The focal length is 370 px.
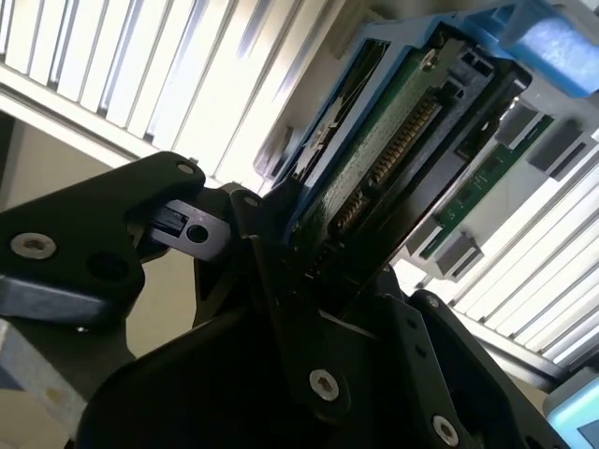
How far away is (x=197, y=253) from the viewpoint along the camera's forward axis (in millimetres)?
109

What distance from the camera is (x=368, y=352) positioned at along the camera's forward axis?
0.289 feet

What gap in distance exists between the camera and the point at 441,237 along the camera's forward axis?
30.3 centimetres

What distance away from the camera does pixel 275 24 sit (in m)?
0.267

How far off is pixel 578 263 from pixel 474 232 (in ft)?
0.336

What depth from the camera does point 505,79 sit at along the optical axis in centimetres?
8.9

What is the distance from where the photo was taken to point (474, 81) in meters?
0.092

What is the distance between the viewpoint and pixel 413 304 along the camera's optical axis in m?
0.116

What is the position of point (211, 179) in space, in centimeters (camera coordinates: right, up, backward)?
(-7.7, 3.9, -32.8)

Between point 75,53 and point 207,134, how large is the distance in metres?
0.118

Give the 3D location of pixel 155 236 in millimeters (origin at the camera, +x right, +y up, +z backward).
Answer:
(-40, -4, -104)

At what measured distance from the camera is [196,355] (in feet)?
0.224

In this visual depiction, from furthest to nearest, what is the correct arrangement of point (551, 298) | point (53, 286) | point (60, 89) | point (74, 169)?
point (74, 169), point (551, 298), point (60, 89), point (53, 286)

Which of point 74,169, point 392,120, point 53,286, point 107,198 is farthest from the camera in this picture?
point 74,169

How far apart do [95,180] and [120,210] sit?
13mm

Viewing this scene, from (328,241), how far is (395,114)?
42 millimetres

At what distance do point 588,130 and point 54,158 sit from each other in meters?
1.498

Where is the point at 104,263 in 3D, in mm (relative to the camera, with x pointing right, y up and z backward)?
(-38, -8, -72)

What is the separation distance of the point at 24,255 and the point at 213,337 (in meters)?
0.036

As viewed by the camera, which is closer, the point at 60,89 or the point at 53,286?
the point at 53,286

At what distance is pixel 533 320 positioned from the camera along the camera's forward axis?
363 mm

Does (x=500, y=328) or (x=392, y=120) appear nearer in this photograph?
(x=392, y=120)

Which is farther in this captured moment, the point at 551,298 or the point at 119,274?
the point at 551,298
